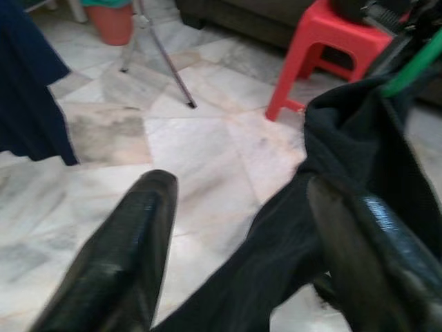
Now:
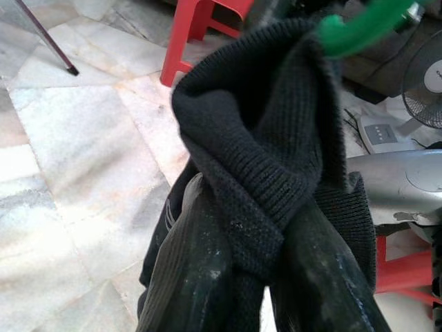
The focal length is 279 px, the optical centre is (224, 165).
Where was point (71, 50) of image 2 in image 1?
[192, 87]
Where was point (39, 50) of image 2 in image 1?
[168, 88]
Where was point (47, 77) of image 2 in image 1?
[172, 109]
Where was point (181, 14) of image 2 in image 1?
[292, 56]
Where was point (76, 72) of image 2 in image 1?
[194, 106]
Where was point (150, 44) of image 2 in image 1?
[258, 82]
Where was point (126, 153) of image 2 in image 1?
[227, 180]
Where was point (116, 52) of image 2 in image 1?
[228, 89]
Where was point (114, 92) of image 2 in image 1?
[223, 124]
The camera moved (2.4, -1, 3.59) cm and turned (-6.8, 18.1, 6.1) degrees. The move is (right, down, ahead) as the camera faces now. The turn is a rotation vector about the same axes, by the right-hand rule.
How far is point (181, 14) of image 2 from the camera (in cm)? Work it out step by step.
Match in image 1: (292, 56)
Lens distortion: small
Corrected for the turn = (292, 56) rotated by (6.8, -18.1, -6.1) degrees = (190, 16)
Disparity in x = 190 − 181 = 9 px, too small to triangulate
Depth by eye ≈ 91.5 cm
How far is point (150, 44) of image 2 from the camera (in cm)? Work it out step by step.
Match in image 1: (258, 82)
Lens distortion: small
Corrected for the turn = (258, 82) rotated by (6.8, -18.1, -6.1) degrees = (157, 44)
Disparity in x = 157 − 150 = 7 px, too small to triangulate
Depth by eye ≈ 119.9 cm
